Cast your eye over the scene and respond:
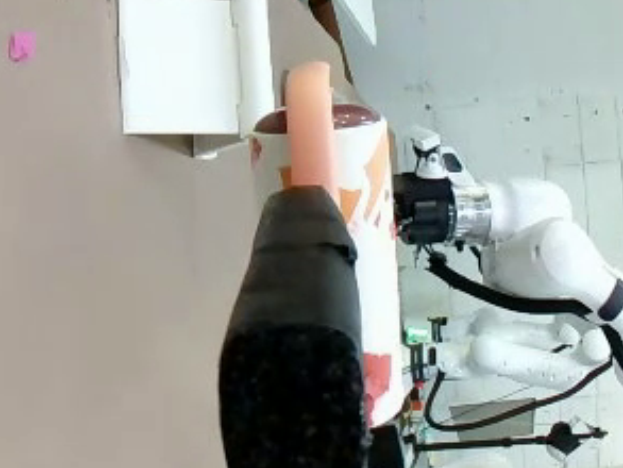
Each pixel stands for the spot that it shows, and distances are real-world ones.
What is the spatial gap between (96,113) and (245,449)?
416 mm

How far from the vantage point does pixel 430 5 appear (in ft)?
13.55

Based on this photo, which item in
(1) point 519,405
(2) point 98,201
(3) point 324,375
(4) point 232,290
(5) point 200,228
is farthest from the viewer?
(1) point 519,405

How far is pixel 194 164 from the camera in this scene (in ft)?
2.06

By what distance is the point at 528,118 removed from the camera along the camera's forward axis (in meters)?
4.02

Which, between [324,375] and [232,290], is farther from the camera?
[232,290]

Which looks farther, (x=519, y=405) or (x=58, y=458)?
(x=519, y=405)

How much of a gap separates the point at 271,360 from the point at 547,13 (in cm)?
424.8

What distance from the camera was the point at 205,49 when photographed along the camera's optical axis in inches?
21.06

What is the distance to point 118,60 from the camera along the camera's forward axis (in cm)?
50.6

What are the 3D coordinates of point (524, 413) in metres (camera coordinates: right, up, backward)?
(0.816, -0.680, -2.820)

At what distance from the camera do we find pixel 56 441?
398 mm

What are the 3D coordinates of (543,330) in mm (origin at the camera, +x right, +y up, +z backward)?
(741, -306, -2379)

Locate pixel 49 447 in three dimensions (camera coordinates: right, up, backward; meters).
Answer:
(-0.141, -0.116, -0.391)

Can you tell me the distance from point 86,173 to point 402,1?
3983mm

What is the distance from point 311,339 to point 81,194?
0.39 metres

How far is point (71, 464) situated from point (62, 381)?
4.9cm

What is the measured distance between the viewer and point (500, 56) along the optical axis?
4.04 meters

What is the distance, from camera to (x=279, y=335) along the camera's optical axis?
90 millimetres

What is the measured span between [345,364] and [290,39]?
3.085ft

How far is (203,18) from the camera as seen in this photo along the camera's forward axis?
0.54 m

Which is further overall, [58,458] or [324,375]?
[58,458]

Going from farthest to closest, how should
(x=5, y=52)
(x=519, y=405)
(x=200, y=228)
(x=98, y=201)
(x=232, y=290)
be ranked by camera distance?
(x=519, y=405) > (x=232, y=290) > (x=200, y=228) > (x=98, y=201) > (x=5, y=52)
